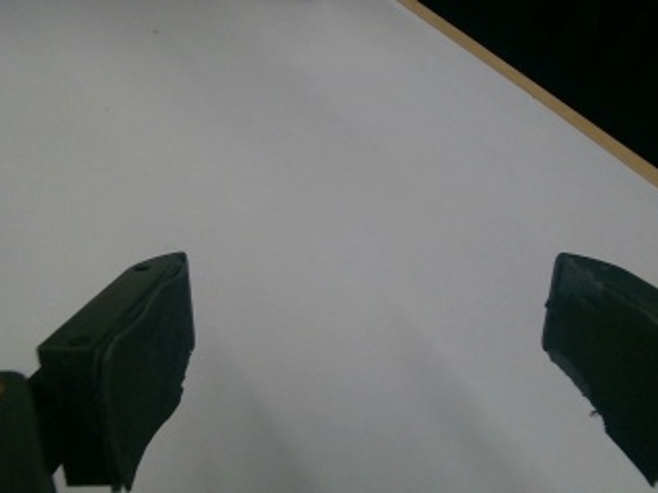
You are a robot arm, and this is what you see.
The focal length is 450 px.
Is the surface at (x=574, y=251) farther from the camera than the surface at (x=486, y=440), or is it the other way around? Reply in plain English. Of the pair the surface at (x=574, y=251) and the surface at (x=486, y=440), the one farther out is the surface at (x=574, y=251).
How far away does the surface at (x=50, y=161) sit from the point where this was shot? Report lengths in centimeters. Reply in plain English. The camera sees the surface at (x=50, y=161) at a depth of 19 cm.
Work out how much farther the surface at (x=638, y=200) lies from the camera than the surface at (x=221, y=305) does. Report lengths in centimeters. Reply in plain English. The range offset of the surface at (x=638, y=200) beyond the surface at (x=221, y=305) is 16 cm.
